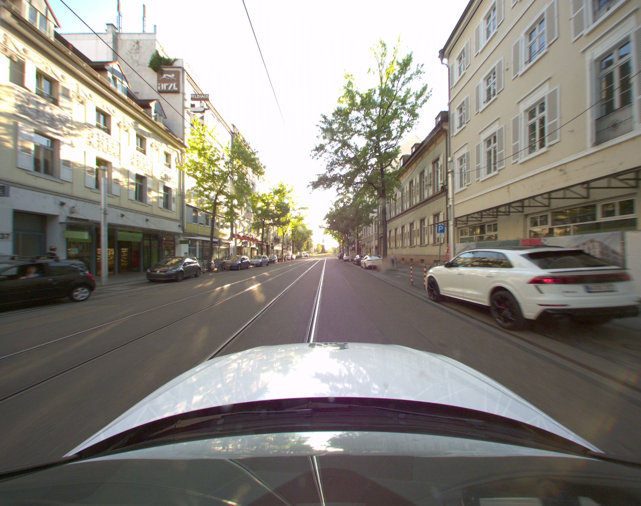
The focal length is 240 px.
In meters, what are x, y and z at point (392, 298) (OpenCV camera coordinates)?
(2.28, 1.57, 8.12)

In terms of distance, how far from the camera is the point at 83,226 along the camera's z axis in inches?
540

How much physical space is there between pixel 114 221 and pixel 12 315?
11246 millimetres

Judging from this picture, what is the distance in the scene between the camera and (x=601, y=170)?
25.9 ft

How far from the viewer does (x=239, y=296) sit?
8.41 metres

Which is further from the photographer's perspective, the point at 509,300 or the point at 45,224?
the point at 45,224

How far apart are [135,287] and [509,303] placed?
1504 centimetres

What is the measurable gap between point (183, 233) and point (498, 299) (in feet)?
72.8

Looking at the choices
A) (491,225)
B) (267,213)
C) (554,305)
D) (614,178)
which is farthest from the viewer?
(267,213)

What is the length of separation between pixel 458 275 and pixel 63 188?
1891 cm

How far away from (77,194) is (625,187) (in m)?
23.5

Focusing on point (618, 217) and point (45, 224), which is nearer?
point (618, 217)

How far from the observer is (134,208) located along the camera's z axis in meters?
17.4

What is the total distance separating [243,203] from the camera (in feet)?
74.9

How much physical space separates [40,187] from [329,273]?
16.3 metres

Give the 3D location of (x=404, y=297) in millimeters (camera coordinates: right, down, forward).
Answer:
(2800, 1591, 8477)

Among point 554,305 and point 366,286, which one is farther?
point 366,286

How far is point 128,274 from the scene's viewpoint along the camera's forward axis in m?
17.2

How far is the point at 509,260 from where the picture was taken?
496 cm

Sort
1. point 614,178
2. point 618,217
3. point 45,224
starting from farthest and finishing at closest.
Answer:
point 45,224
point 618,217
point 614,178

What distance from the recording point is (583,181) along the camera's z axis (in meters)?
6.99

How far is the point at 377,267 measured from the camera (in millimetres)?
22966

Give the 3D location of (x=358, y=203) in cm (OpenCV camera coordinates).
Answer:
(478, -663, 3388)
